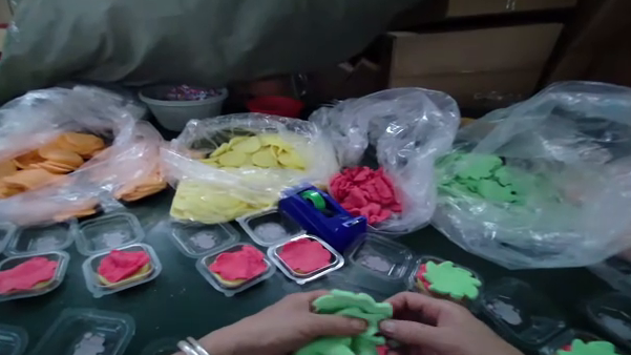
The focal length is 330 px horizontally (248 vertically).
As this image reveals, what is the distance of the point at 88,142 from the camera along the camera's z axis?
2.326 ft

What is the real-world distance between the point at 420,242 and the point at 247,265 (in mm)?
408

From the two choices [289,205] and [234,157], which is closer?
[289,205]

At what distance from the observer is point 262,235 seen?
1.692 ft

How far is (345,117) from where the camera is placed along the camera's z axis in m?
0.719

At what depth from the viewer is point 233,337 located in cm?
24.9

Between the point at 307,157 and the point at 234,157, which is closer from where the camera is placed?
the point at 307,157

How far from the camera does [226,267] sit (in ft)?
1.410

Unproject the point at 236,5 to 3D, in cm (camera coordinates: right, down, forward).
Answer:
(-17.6, -49.8, 75.4)

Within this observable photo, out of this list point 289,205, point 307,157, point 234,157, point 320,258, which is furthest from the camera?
point 234,157

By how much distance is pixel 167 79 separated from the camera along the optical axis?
2.905ft

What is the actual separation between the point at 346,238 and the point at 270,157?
33.2cm

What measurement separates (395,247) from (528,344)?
0.199 m

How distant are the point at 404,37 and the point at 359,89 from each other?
394mm

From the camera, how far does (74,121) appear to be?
0.684 m

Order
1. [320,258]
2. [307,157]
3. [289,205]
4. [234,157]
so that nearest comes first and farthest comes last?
[320,258], [289,205], [307,157], [234,157]

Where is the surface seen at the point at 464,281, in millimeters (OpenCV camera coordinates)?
(187, 175, 441)

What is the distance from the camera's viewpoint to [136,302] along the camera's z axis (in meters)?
0.390

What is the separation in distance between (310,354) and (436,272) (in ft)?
0.805

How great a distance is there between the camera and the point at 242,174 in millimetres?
521

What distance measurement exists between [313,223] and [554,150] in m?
0.382

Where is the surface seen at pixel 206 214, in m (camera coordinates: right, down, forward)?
(-0.182, 0.082, 0.535)
